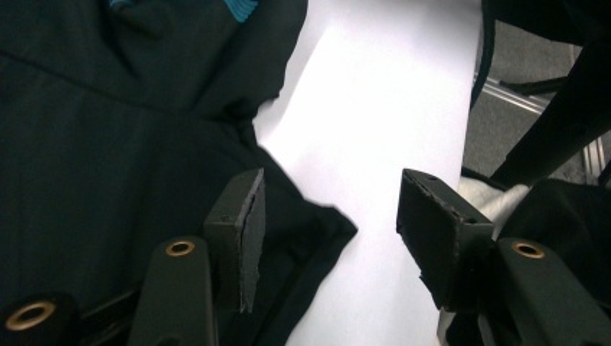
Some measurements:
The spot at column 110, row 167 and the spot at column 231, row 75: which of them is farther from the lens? Looks like the spot at column 231, row 75.
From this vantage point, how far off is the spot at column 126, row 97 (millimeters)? Its depth is about 187 mm.
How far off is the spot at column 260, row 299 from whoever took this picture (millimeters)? Somewhere near 159 mm.
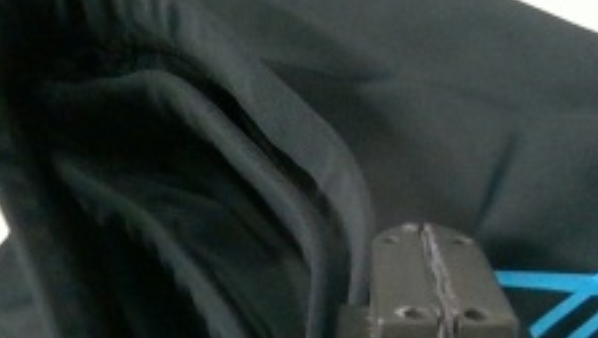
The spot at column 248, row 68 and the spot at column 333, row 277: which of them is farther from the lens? Looks like the spot at column 248, row 68.
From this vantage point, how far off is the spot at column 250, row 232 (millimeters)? Its depth is about 164 mm.
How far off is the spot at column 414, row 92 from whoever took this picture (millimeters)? Somewhere near 152 mm.
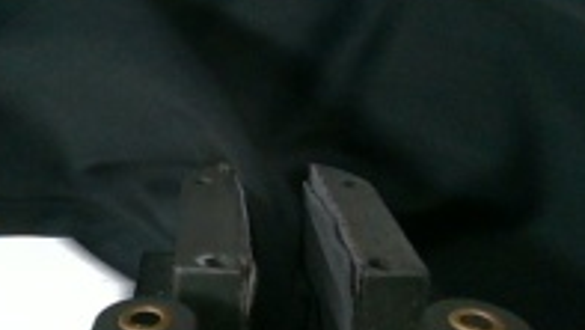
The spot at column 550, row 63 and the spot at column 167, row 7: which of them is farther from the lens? Looks like the spot at column 167, row 7.
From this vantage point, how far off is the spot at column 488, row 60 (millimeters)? Its depth is about 169 mm.
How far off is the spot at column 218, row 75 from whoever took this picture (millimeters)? Somewhere near 197 mm.
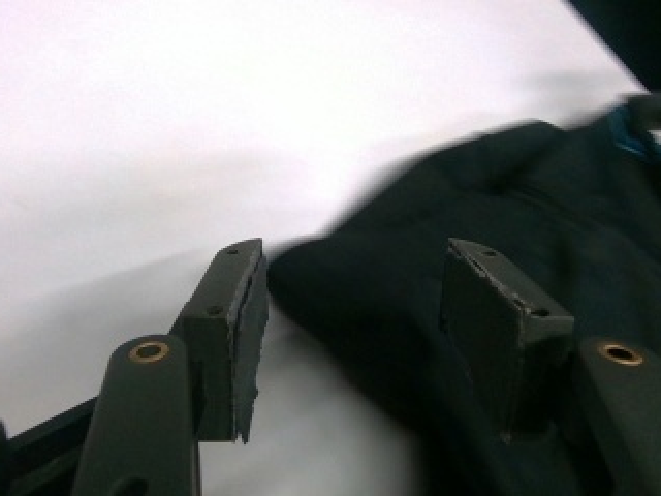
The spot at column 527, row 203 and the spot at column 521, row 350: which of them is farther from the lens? Looks like the spot at column 527, row 203.
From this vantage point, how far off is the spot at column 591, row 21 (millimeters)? Its depth is about 479 mm.
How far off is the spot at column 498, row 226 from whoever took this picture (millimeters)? Somewhere near 213 mm.
